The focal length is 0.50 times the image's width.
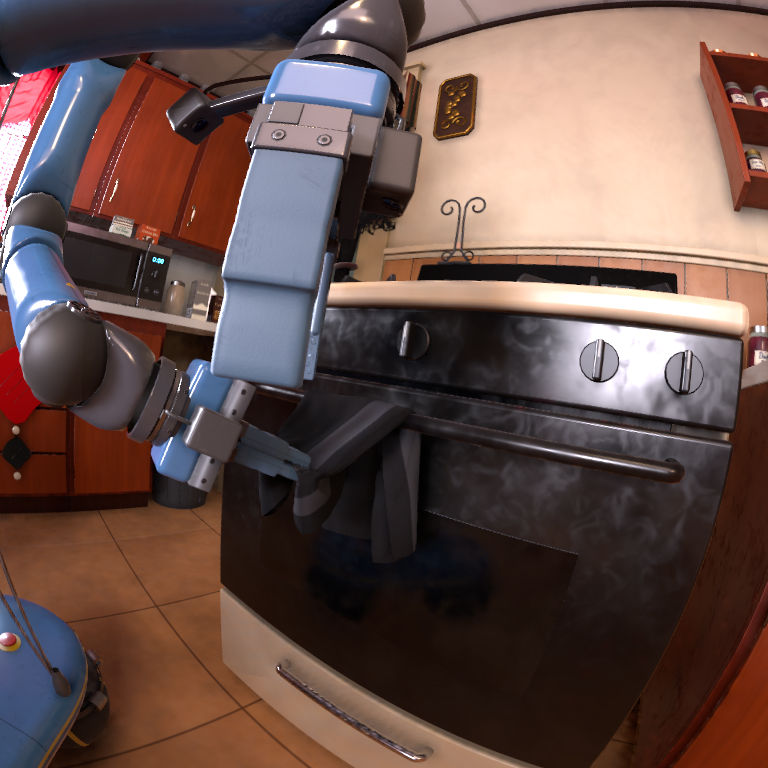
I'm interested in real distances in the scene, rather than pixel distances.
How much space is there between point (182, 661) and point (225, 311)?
1.03 m

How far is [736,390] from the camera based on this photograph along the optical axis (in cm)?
25.9

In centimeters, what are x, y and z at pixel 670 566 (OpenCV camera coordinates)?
(28.1, 17.9, 27.3)

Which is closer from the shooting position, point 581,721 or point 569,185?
point 581,721

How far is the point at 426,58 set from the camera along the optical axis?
1376 millimetres

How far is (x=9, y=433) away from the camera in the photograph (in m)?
0.95

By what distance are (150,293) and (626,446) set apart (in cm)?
174.5

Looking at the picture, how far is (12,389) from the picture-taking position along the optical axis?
3.088 feet

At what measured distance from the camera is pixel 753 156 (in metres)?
0.54

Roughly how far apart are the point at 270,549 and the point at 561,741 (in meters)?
0.54

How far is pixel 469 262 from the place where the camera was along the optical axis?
3.545 ft

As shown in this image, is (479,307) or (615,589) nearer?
(615,589)

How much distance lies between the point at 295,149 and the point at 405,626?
0.52 m

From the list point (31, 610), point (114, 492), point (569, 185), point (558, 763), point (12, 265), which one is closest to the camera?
point (12, 265)

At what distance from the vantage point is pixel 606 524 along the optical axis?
12.56 inches

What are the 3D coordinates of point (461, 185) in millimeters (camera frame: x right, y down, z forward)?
(279, -714, 1239)

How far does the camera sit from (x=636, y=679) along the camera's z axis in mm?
266

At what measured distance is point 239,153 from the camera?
1.83 metres

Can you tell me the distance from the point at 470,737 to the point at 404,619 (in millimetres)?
215

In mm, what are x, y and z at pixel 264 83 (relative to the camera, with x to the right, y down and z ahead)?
(-740, -1860, 1790)

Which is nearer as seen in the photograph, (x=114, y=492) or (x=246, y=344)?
(x=246, y=344)

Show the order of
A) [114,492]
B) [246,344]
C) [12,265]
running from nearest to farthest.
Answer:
[246,344] < [12,265] < [114,492]

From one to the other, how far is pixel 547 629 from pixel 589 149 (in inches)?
51.09
